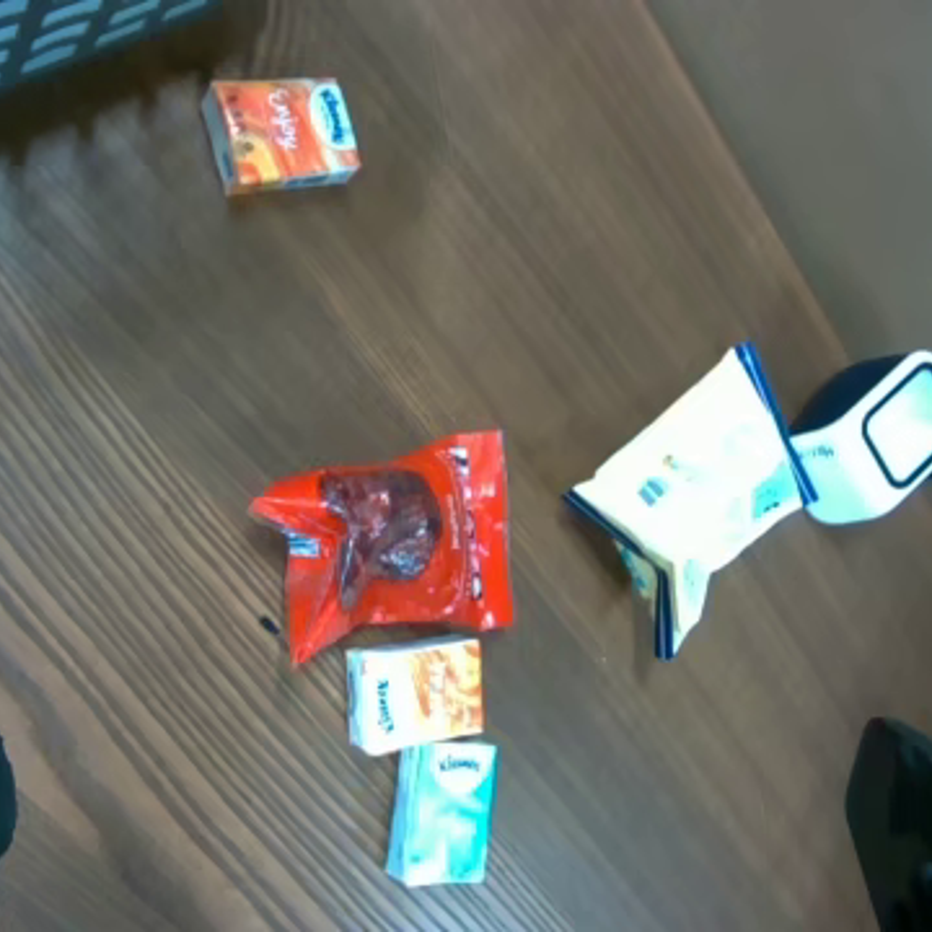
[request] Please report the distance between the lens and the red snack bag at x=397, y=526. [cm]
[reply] Around 42.6 centimetres.
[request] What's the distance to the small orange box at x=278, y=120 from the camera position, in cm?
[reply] Around 43.6 centimetres.
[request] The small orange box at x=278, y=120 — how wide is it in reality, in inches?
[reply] Around 3.0 inches.
